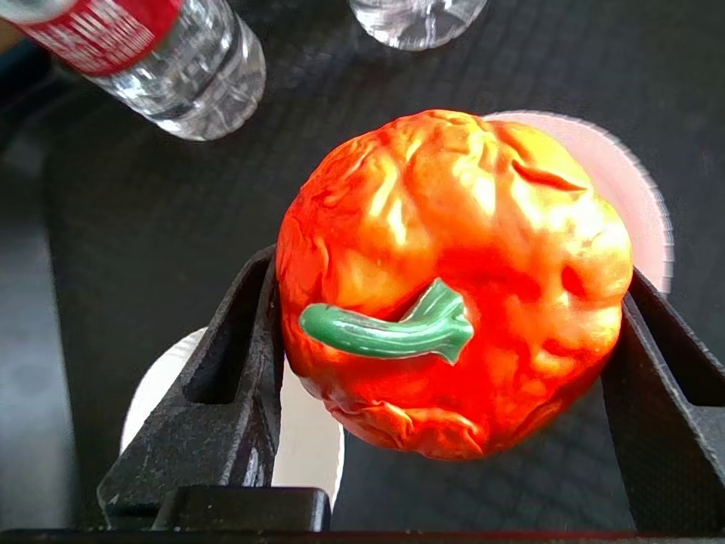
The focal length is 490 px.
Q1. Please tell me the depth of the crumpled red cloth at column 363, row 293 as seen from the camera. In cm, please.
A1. I don't see the crumpled red cloth anywhere in the frame.

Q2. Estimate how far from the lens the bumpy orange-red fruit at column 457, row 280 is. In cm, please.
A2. Around 8.2 centimeters.

